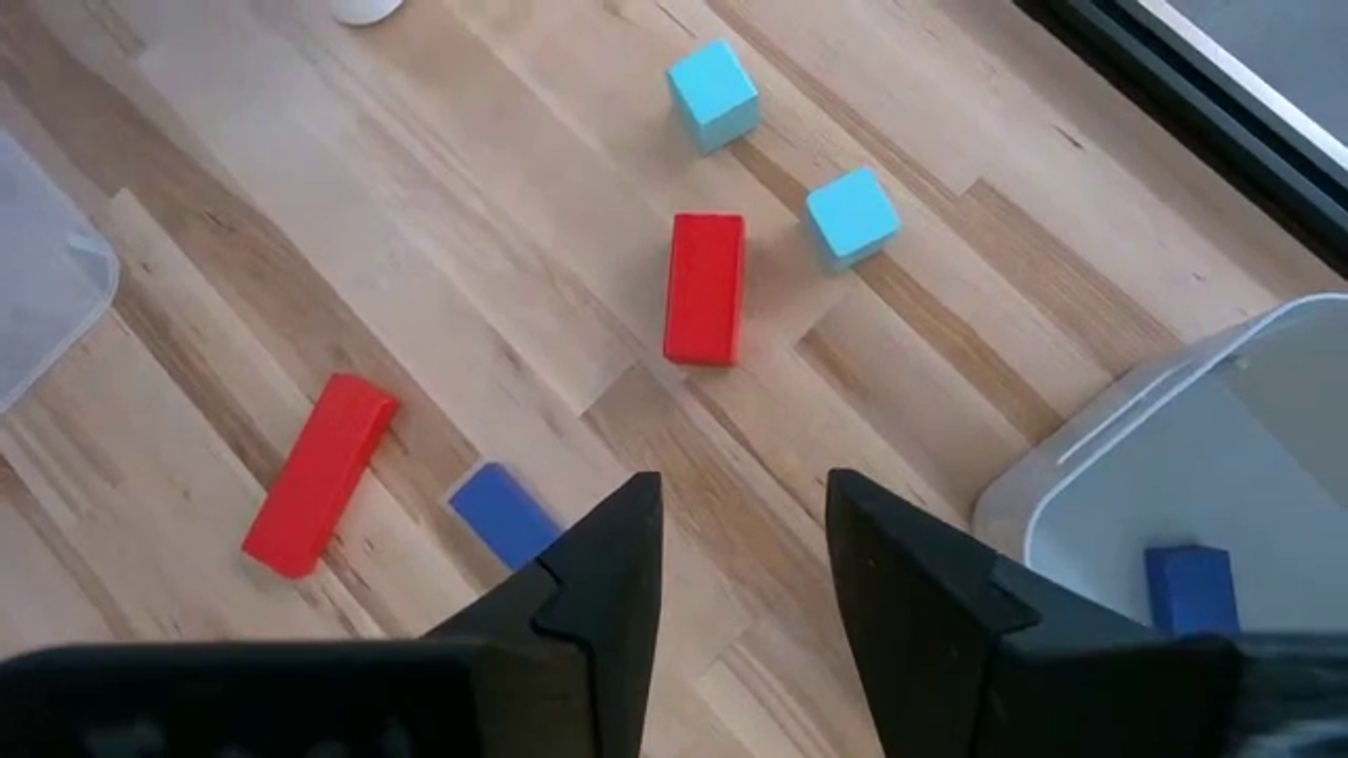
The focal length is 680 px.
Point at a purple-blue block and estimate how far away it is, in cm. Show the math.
Location: (493, 504)
Edges: (480, 538), (527, 495)
Apparent size = √((527 - 480)² + (538 - 495)²) = 64 px
Physical size ≈ 2.7 cm
Depth = focal length × physical size / apparent size = 680 × 2.7 / 64 = 28.7 cm
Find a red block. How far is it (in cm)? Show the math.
Location: (287, 537)
Edges: (272, 568), (369, 383)
Apparent size = √((369 - 272)² + (568 - 383)²) = 209 px
Physical size ≈ 9.2 cm
Depth = focal length × physical size / apparent size = 680 × 9.2 / 209 = 29.9 cm
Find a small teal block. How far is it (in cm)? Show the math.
Location: (712, 91)
Edges: (693, 54), (738, 138)
Apparent size = √((738 - 693)² + (138 - 54)²) = 95 px
Physical size ≈ 4.0 cm
Depth = focal length × physical size / apparent size = 680 × 4.0 / 95 = 28.6 cm
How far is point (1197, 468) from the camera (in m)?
0.285
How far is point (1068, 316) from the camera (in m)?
0.297
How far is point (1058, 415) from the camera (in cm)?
29.4
